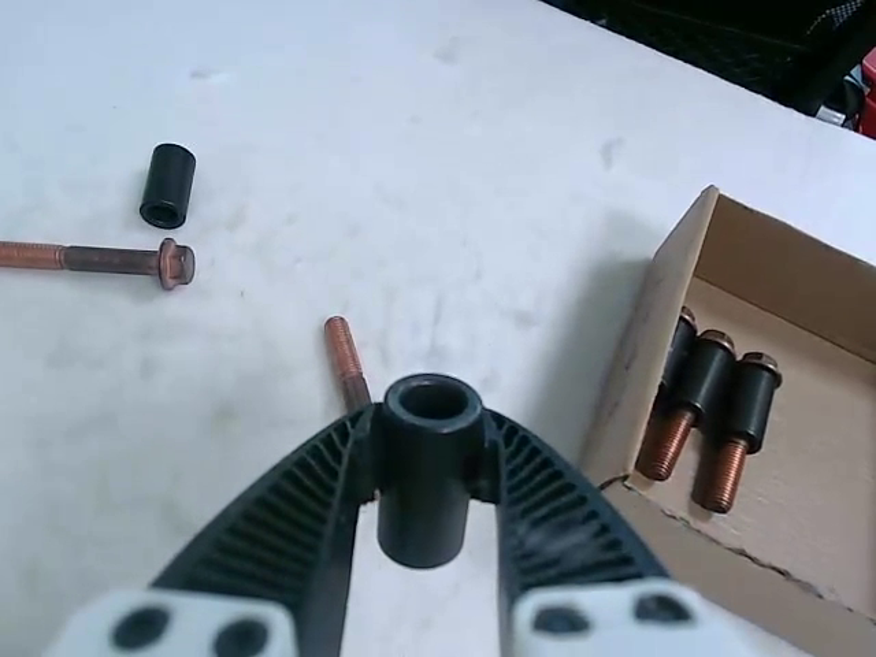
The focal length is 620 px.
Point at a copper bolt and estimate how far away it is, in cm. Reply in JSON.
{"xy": [345, 359], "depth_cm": 23.8}
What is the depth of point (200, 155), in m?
0.289
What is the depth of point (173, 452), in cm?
21.3
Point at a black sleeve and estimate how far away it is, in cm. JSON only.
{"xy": [427, 479], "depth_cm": 12.0}
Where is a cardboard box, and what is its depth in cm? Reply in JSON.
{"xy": [643, 344], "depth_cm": 23.4}
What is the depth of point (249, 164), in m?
0.292
